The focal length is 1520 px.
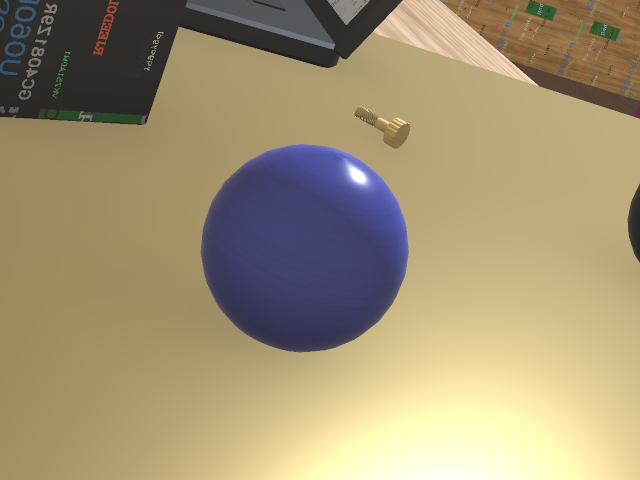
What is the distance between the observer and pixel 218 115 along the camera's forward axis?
587mm

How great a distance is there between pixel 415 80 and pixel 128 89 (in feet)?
0.796

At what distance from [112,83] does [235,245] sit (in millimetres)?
153

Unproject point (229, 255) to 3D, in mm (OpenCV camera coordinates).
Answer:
(-24, 4, 395)

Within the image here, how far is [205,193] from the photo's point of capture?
50.8cm

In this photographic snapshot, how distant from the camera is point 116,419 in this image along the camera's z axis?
356 millimetres

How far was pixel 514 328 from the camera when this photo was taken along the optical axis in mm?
496

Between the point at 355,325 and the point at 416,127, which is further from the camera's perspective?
the point at 416,127

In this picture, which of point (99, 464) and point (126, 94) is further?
point (126, 94)

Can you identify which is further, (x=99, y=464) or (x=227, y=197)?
(x=227, y=197)

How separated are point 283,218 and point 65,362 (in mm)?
66

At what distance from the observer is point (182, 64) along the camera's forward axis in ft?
2.071

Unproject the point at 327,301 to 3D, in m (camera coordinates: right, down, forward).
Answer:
(0.002, 0.016, 0.392)

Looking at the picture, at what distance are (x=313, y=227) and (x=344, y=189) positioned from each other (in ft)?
0.047

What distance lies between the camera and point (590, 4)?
3953 millimetres

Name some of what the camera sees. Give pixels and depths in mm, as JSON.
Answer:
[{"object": "ball", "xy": [304, 248], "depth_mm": 387}]

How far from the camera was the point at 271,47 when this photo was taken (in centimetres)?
69.4

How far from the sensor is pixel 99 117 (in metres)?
0.531
